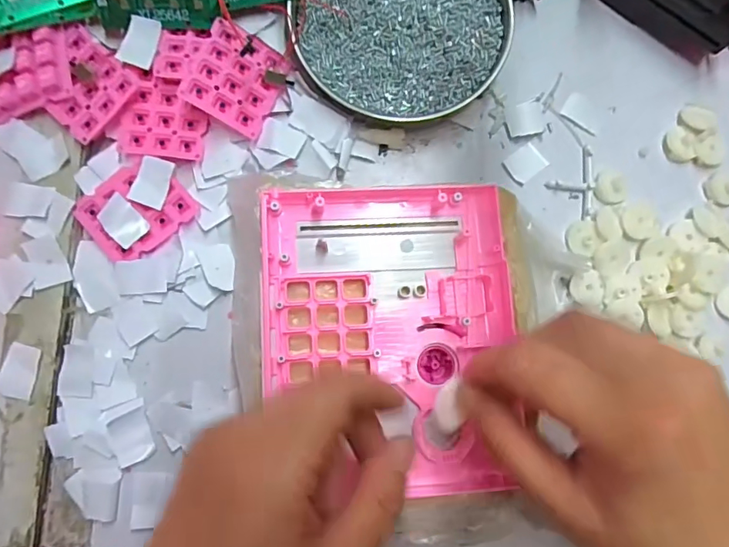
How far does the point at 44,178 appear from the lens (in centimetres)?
29.0

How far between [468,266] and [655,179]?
0.151m

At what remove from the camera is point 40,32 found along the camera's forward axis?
0.927 feet

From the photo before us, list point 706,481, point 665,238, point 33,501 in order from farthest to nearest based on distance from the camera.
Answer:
point 665,238 > point 33,501 > point 706,481

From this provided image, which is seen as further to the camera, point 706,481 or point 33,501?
point 33,501

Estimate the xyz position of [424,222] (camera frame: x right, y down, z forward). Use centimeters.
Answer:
(3.5, -3.0, 28.3)

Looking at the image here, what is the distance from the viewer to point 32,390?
0.903 ft

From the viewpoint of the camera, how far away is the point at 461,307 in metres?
0.277

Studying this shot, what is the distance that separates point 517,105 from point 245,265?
204mm

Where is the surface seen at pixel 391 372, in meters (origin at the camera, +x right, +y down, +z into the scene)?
(0.014, 0.054, 0.266)

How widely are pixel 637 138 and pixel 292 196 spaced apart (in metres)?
0.233

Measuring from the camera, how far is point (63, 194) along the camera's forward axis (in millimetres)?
288

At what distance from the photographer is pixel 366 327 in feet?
0.886

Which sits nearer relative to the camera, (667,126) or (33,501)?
(33,501)

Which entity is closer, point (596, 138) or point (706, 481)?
point (706, 481)

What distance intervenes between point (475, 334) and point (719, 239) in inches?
7.00

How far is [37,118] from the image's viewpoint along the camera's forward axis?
0.293 metres

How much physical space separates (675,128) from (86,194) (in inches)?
14.85

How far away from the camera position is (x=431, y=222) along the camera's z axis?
282mm

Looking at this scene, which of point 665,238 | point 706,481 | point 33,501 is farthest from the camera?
point 665,238

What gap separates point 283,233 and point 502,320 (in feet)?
0.428

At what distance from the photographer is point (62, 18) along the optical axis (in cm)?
28.7

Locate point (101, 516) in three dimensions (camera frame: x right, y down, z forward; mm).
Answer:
(-149, 137, 276)
